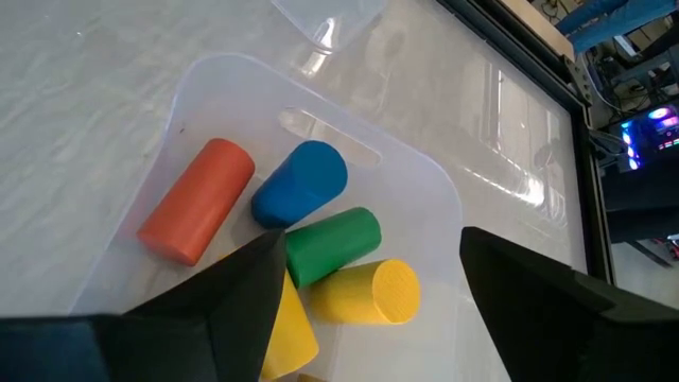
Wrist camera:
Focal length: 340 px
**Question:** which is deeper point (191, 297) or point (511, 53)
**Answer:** Out of point (191, 297) and point (511, 53), the one further from the camera is point (511, 53).

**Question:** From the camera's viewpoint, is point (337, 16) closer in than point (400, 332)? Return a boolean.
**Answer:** False

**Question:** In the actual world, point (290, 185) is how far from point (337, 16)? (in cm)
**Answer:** From point (290, 185) to point (337, 16) it is 21.3 centimetres.

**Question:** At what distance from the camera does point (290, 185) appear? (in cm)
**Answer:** The camera sees point (290, 185) at a depth of 15.8 centimetres.

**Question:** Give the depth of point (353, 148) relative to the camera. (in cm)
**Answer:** In this image, the depth of point (353, 148) is roughly 26.2 centimetres.

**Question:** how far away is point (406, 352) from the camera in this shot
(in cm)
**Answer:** The camera is separated from point (406, 352) by 22.7 centimetres.

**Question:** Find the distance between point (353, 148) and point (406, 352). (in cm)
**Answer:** The distance from point (353, 148) to point (406, 352) is 14.8 centimetres.

